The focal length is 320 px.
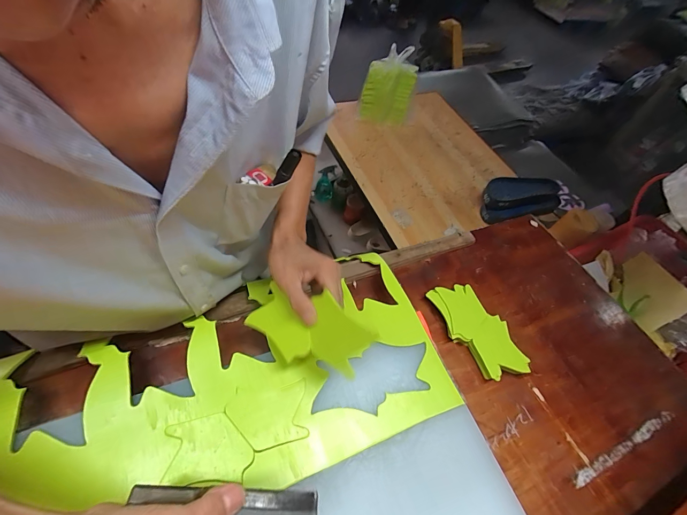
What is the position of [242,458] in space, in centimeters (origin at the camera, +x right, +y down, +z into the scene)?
(-11.3, 22.6, 36.4)

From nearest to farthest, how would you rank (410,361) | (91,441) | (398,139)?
(91,441) < (410,361) < (398,139)

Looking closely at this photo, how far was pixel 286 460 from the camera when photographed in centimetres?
37.2

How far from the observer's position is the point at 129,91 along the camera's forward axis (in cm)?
19.2

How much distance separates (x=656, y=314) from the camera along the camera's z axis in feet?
2.673

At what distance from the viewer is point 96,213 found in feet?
0.792

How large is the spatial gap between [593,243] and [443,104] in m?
0.827

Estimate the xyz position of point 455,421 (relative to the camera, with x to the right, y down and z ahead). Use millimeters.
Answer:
(148, 218, 430)

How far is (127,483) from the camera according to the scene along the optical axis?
338 mm

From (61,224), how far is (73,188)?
0.108 ft

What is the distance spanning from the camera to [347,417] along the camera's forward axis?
0.410 meters

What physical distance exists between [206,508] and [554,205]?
1.219 metres

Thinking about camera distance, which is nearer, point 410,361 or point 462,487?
point 462,487

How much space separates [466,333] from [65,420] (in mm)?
536

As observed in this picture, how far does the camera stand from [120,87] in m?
0.186

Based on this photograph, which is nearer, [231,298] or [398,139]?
[231,298]

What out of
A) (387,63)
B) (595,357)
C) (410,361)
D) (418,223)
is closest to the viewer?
(410,361)

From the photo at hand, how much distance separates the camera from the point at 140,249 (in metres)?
0.290

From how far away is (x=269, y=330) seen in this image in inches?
16.22

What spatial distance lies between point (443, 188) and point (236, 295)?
2.816ft

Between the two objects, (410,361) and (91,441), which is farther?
(410,361)

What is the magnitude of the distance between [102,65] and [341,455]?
0.417 m

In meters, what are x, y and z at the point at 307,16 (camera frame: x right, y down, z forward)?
(-0.029, -0.193, 0.259)
